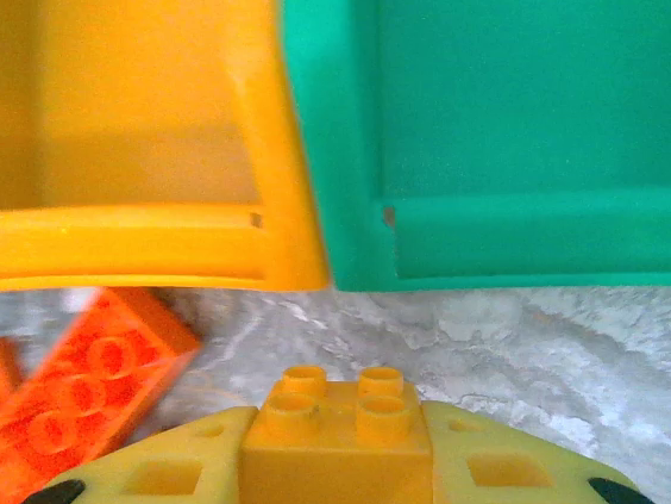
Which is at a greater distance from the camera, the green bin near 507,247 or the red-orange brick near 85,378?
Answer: The red-orange brick is more distant.
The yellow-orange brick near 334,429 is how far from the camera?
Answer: About 75 mm.
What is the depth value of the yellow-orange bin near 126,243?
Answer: Around 115 mm.
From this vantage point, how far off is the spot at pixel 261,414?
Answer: I'd estimate 83 mm.
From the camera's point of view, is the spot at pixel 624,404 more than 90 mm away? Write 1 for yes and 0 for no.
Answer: 1
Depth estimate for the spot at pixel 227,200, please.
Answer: The depth is 152 mm.
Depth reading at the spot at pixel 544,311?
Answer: The spot at pixel 544,311 sits about 139 mm away.
